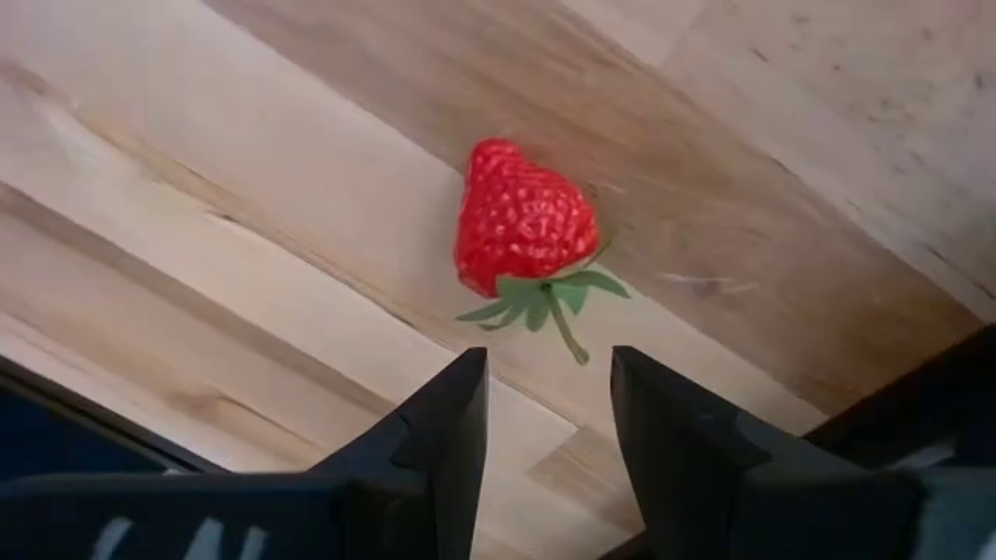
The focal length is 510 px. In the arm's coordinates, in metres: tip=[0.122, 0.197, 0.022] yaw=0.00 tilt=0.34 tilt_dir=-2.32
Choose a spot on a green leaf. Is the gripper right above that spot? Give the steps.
Green leaf: pixel (582, 279)
Going straight down, the gripper lands at: (572, 290)
Error right in the picture ≈ 0.002 m
Error up in the picture ≈ 0.003 m
Picture right, in the arm's axes = (cos(yaw), sin(yaw)) = (cos(0.00), sin(0.00)) = (1.000, 0.000)
Picture up, in the arm's axes = (-sin(yaw), cos(yaw)) = (0.000, 1.000)
Move = error right × picture right + error up × picture up = 0.002 × (1.000, 0.000) + 0.003 × (0.000, 1.000) = (0.002, 0.003) m
New position = tip + move = (0.122, 0.197) + (0.002, 0.003) = (0.124, 0.200) m
Distance to move = √(0.002² + 0.003²) = 0.004 m
Lined up (within 0.02 m)? 0.004 < 0.02, so yes
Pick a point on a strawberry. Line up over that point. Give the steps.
Strawberry: pixel (526, 224)
Going straight down, the gripper lands at: (572, 290)
Error right in the picture ≈ -0.010 m
Error up in the picture ≈ 0.024 m
Picture right, in the arm's axes = (cos(yaw), sin(yaw)) = (cos(0.00), sin(0.00)) = (1.000, 0.000)
Picture up, in the arm's axes = (-sin(yaw), cos(yaw)) = (0.000, 1.000)
Move = error right × picture right + error up × picture up = -0.010 × (1.000, 0.000) + 0.024 × (0.000, 1.000) = (-0.010, 0.024) m
New position = tip + move = (0.122, 0.197) + (-0.010, 0.024) = (0.112, 0.221) m
Distance to move = √((-0.010)² + 0.024²) = 0.026 m
Already lined up (within 0.02 m)? 0.026 ≥ 0.02, so no
